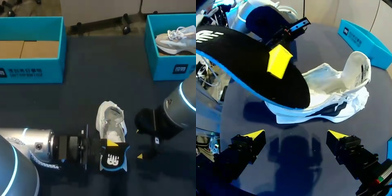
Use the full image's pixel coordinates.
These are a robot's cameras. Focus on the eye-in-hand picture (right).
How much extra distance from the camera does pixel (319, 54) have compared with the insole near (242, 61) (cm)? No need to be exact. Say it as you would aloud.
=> twenty-six centimetres
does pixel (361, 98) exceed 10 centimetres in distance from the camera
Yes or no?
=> yes
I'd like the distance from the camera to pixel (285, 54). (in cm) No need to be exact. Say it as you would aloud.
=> ten centimetres
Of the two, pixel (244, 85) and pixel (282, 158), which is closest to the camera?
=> pixel (244, 85)
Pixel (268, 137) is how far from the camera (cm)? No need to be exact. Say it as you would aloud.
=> twenty centimetres
